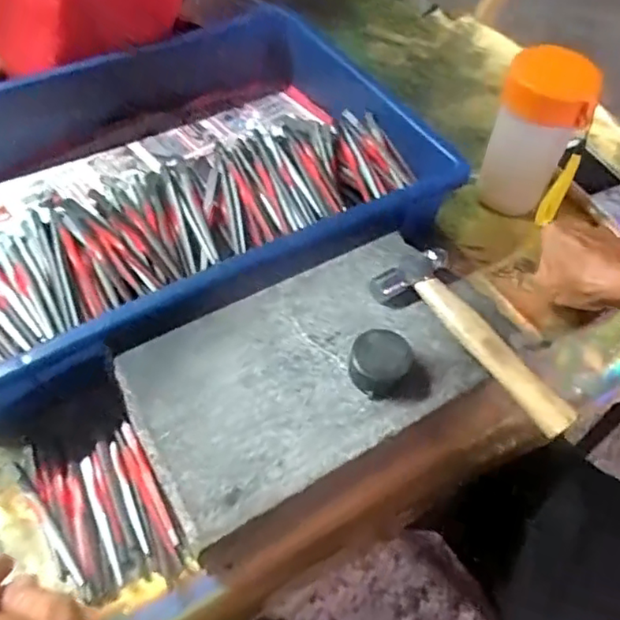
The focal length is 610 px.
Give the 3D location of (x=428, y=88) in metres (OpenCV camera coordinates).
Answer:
(0.129, -0.240, 0.667)

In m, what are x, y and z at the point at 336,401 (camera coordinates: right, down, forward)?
(0.016, 0.056, 0.374)

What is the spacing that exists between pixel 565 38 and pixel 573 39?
26 mm

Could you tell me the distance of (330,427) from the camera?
1.198 ft

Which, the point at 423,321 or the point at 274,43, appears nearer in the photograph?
the point at 423,321

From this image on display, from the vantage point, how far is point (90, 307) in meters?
0.412

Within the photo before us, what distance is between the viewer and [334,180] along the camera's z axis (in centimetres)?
49.8

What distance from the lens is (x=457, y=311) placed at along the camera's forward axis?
1.327ft

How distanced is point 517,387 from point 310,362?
0.422 ft

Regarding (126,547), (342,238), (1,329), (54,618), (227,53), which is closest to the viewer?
(54,618)

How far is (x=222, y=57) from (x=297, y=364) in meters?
0.373

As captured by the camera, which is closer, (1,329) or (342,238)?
(1,329)

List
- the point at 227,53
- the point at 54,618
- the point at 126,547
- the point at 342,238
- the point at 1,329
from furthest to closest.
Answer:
1. the point at 227,53
2. the point at 342,238
3. the point at 1,329
4. the point at 126,547
5. the point at 54,618

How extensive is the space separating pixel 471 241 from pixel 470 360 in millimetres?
177

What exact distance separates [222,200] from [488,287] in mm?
230

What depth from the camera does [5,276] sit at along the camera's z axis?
0.419 metres

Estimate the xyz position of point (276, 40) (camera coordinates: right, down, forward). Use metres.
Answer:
(-0.034, -0.269, 0.614)

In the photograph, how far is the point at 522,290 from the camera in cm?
51.5

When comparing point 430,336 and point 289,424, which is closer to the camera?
point 289,424

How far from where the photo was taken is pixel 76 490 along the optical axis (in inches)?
14.77

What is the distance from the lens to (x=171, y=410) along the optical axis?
36.2cm

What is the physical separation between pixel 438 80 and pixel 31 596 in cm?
61.4

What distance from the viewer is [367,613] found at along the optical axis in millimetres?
846
